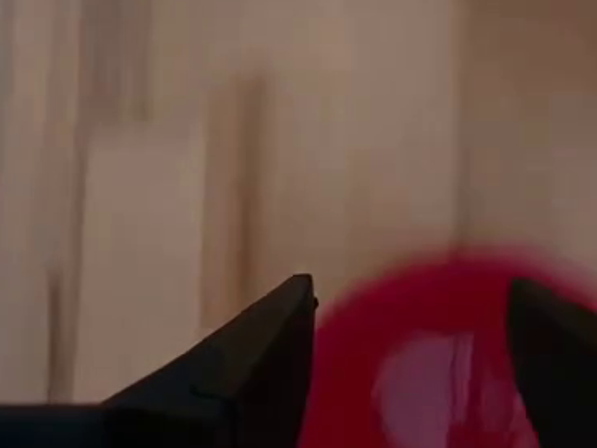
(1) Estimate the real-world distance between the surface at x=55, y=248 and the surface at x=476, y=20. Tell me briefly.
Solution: 18.2 cm or so.
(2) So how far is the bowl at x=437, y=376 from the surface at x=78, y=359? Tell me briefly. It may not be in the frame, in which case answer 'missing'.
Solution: Estimated: 13.2 cm.
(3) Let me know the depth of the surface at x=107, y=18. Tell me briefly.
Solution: About 20.7 cm.
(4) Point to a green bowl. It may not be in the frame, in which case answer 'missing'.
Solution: missing
